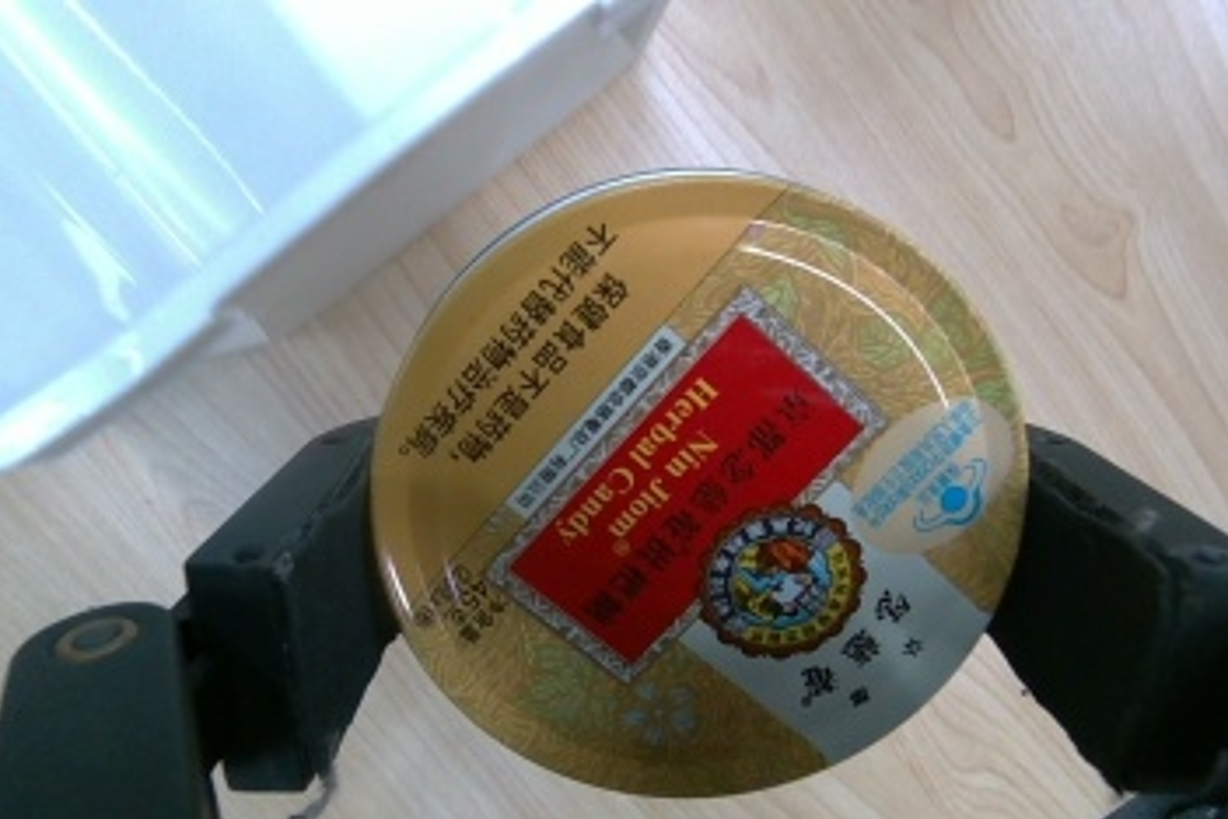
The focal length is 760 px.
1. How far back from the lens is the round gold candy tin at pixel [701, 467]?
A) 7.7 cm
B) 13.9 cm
A)
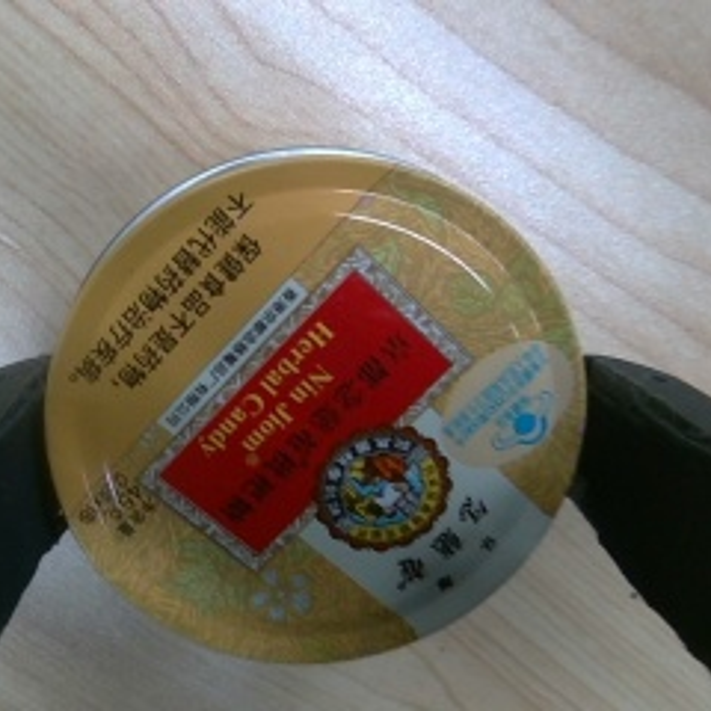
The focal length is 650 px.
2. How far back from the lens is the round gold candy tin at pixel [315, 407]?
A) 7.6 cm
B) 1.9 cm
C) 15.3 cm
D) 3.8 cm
A)
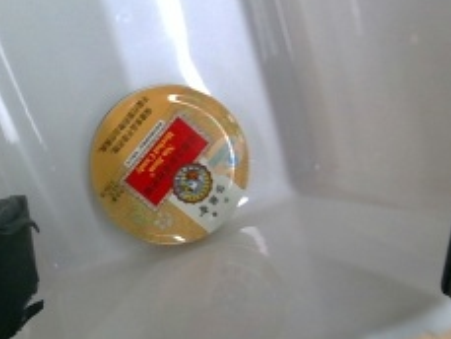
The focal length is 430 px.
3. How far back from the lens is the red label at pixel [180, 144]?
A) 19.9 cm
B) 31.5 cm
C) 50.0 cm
A)
